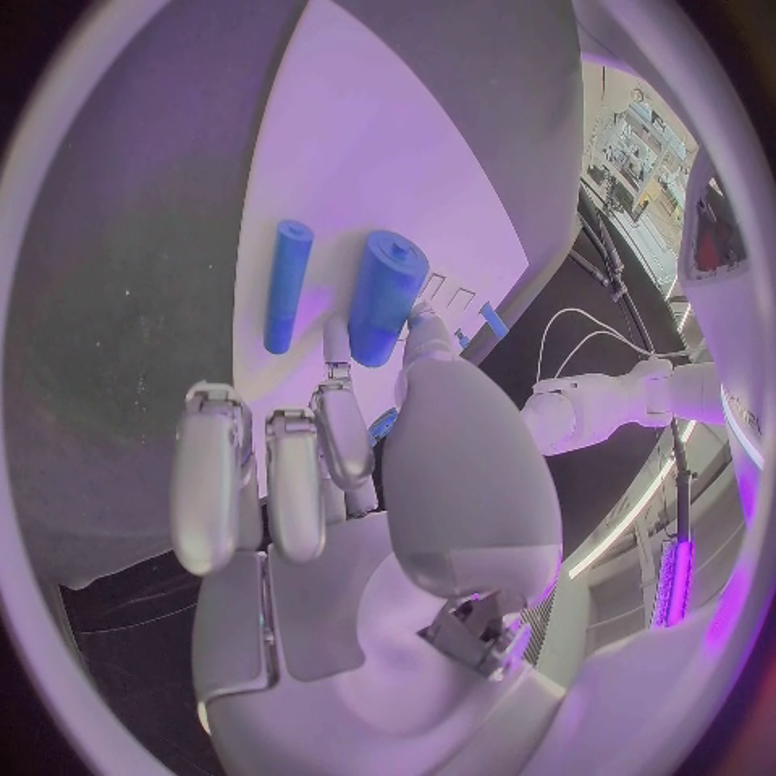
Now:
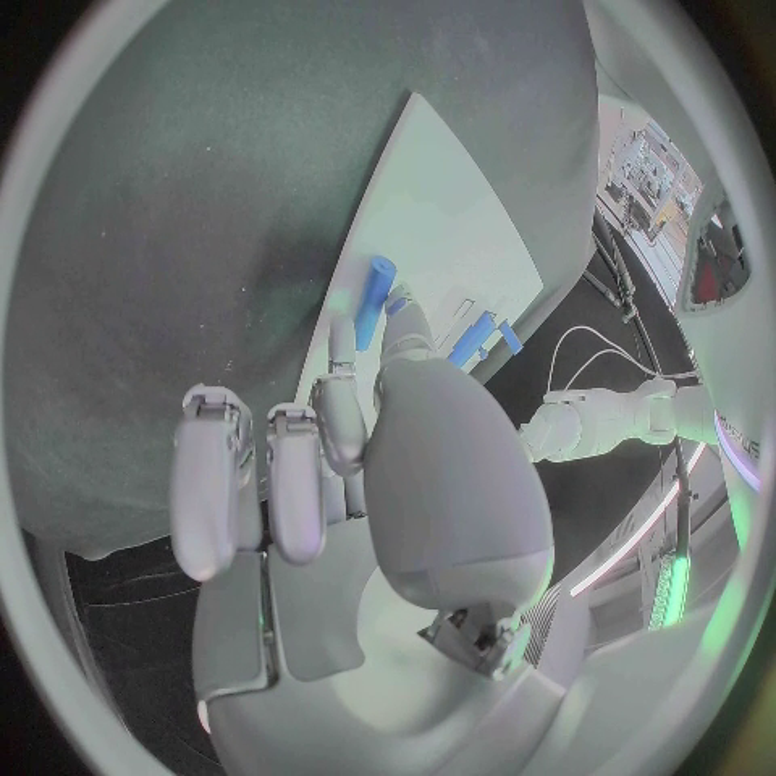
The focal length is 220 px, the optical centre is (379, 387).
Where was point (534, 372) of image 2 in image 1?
[521, 360]
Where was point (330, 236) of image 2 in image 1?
[221, 204]
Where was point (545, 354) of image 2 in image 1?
[533, 340]
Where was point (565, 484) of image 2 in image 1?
[558, 471]
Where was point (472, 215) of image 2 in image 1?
[430, 162]
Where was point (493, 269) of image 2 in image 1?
[468, 239]
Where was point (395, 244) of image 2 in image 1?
[316, 203]
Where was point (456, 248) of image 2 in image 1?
[413, 207]
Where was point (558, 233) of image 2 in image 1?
[543, 202]
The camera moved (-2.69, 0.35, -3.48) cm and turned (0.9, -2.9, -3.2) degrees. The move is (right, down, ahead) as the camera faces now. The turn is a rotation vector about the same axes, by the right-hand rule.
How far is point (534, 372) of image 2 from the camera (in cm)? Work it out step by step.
Same point in image 1: (521, 360)
Lens distortion: too large to triangulate
Estimated depth ≈ 66.6 cm
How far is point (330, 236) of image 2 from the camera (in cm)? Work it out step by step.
Same point in image 1: (221, 204)
Lens distortion: too large to triangulate
Estimated depth ≈ 9.4 cm
